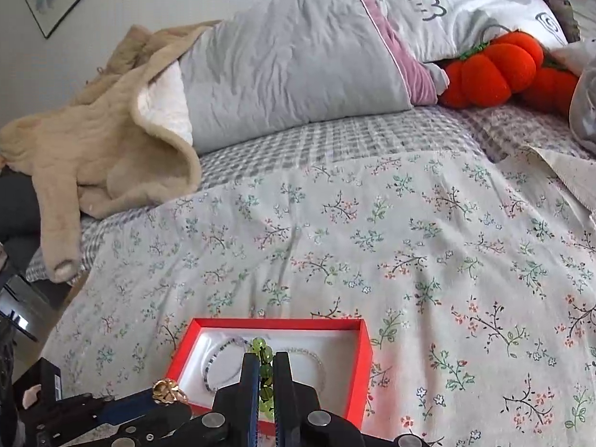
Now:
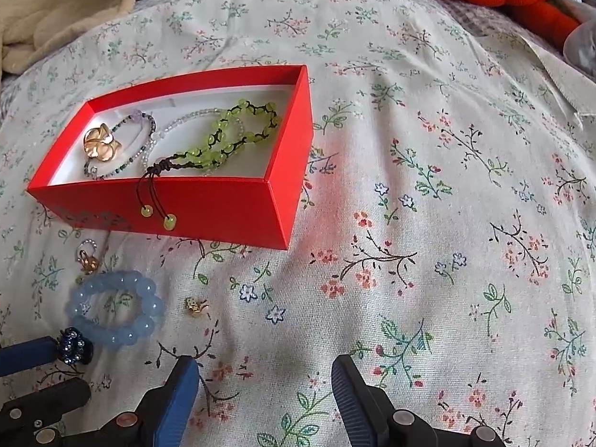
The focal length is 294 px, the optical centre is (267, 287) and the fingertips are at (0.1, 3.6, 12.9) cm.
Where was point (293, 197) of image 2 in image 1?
[361, 411]
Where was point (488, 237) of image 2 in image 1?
[500, 410]
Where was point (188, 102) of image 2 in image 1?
[279, 336]
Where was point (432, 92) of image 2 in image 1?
[463, 278]
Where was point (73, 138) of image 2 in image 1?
[189, 350]
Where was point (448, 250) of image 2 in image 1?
[467, 429]
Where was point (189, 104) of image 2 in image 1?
[280, 338]
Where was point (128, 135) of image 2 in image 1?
[235, 357]
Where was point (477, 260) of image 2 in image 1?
[489, 430]
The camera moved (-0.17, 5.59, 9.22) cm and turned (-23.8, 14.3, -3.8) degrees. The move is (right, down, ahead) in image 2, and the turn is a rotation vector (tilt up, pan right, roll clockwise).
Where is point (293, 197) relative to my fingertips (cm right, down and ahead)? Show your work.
Match in image 1: (361, 411)
Lens distortion: too large to triangulate
Depth ≈ 14.4 cm
Right of the camera = (x - centre x) * depth / focal length = (293 - 267) * 14.4 / 294 = 1.3 cm
Down from the camera = (y - centre y) * depth / focal length = (197 - 287) * 14.4 / 294 = -4.4 cm
From the fingertips = (right, down, depth) - fingertips = (1.3, -4.4, 14.4) - (0.1, 3.6, 12.9) = (1.2, -8.0, 1.5) cm
Is that point where the fingertips would close? no
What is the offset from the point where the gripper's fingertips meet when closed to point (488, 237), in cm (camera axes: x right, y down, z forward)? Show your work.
Match in image 1: (500, 410)
Lens distortion: too large to triangulate
Depth ≈ 13.9 cm
Right of the camera ≈ 13.4 cm
Down from the camera ≈ -3.0 cm
From the fingertips = (right, down, depth) - fingertips = (13.4, -3.0, 13.9) - (0.1, 3.6, 12.9) = (13.3, -6.6, 1.0) cm
Is that point where the fingertips would close? no
